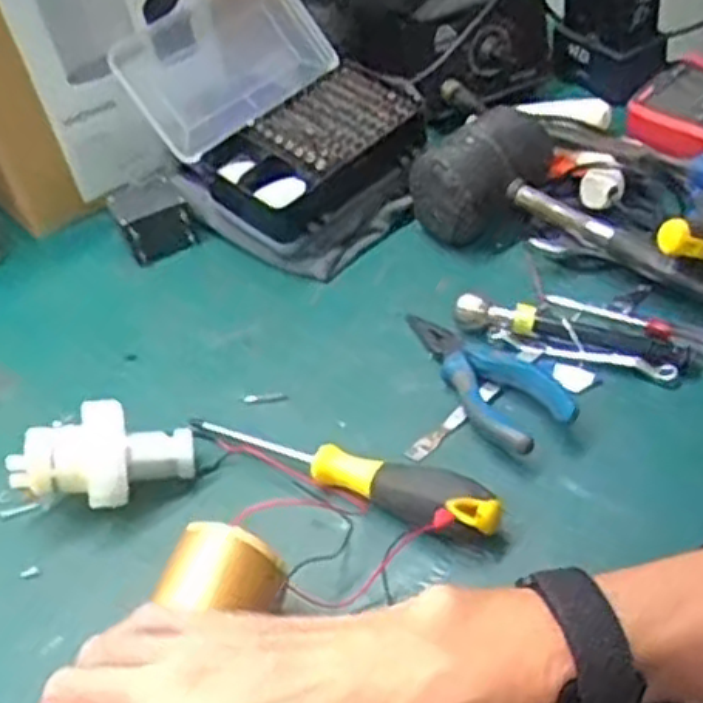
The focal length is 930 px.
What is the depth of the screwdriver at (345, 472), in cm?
54.3
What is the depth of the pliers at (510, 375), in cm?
57.0
